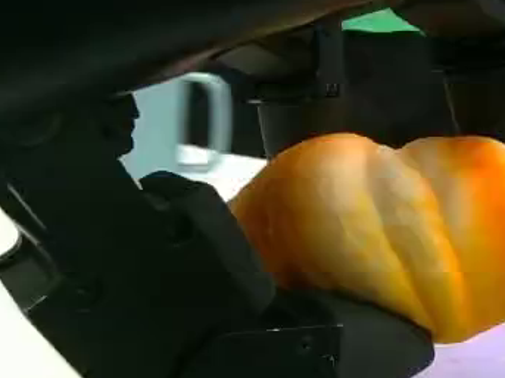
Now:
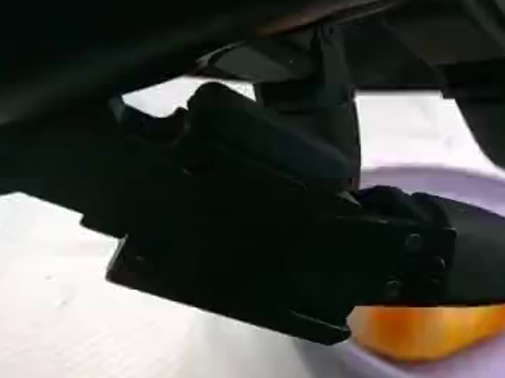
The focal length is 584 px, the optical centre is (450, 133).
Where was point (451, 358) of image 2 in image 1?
out of view
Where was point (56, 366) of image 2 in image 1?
out of view
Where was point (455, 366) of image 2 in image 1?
out of view
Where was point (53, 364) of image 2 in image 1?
out of view
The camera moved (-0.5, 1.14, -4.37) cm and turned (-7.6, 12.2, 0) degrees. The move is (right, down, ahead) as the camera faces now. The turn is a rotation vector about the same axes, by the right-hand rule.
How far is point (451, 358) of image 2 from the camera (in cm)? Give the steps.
In image 1: out of view, so can't triangulate
Depth ≈ 25.6 cm
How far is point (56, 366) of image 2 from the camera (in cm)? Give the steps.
In image 1: out of view, so can't triangulate
Depth ≈ 21.0 cm
